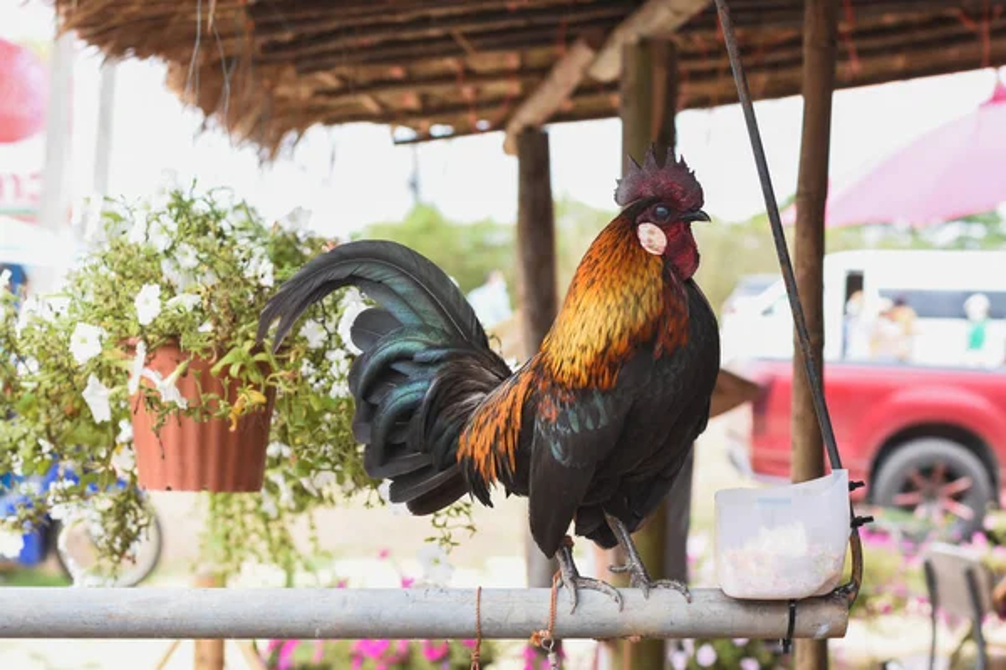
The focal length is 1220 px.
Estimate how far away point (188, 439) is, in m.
1.99
